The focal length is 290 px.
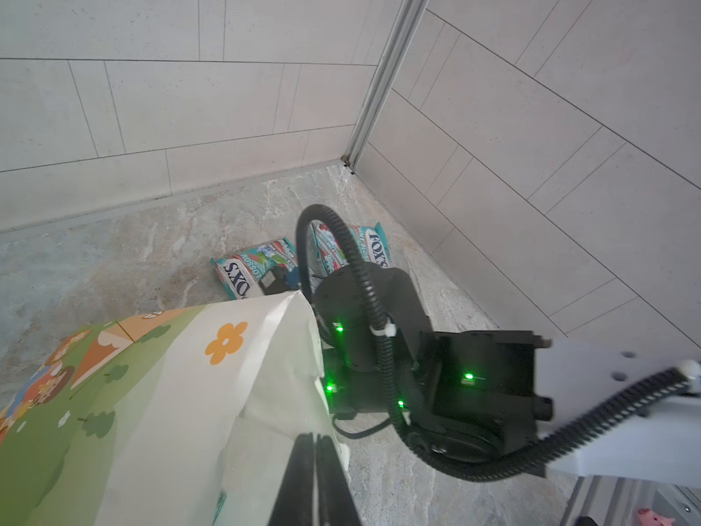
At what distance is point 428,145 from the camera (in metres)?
0.681

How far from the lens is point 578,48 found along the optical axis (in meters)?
0.499

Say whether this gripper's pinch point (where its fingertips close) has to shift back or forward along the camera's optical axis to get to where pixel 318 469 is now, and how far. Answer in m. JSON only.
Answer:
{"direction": "back", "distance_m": 0.017}

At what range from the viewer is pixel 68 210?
409 mm

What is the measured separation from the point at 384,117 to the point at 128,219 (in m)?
0.581

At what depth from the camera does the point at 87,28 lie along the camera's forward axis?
0.312 m

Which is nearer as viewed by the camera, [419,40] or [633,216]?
[633,216]

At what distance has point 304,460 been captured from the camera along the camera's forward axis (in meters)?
0.075

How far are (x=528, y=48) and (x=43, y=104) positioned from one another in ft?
2.291

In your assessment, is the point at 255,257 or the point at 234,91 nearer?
the point at 255,257

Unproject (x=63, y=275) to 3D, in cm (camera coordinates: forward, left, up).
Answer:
(34.6, 39.0, -1.5)

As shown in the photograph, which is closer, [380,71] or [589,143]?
[589,143]

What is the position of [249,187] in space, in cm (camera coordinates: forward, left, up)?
(58.2, 21.0, 14.2)

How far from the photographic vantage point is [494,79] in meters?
0.573

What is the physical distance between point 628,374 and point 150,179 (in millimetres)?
611

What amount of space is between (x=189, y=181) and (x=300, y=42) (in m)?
0.301

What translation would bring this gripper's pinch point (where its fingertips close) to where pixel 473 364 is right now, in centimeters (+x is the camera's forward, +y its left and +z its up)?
(13.0, -10.0, -1.2)

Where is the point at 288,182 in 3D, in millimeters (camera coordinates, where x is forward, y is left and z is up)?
(639, 141, 162)

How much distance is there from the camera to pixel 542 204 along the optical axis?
22.74 inches

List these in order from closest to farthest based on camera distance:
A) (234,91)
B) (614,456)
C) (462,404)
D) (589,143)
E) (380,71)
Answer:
(614,456) < (462,404) < (234,91) < (589,143) < (380,71)

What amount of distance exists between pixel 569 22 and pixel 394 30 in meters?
0.286

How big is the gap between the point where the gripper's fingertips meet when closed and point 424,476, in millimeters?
379

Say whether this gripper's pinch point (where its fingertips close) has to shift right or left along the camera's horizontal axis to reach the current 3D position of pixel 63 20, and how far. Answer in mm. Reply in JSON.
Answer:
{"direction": "left", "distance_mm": 300}

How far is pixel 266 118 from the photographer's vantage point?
56.1 centimetres

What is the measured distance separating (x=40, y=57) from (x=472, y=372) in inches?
20.76

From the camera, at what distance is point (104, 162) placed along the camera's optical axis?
406mm

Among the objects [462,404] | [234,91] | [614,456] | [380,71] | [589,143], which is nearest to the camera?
[614,456]
